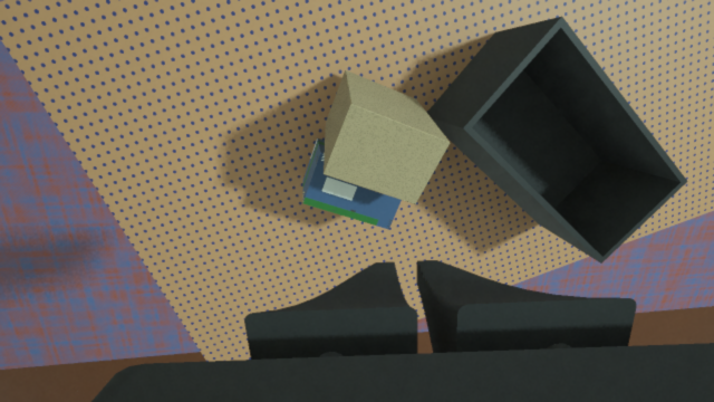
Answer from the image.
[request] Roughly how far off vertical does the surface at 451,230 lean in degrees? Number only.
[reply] 90
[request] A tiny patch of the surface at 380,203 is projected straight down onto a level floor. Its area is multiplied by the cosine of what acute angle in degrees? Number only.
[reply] 0
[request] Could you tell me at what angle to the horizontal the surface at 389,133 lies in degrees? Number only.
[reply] 12
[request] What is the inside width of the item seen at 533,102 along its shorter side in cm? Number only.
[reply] 8.2
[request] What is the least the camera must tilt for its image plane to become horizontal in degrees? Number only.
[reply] 21
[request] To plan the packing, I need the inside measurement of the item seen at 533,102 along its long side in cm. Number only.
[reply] 16.7
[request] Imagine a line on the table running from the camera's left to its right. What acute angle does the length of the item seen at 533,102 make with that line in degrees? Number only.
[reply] 40
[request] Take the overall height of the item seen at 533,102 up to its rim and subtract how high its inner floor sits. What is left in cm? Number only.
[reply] 7.9
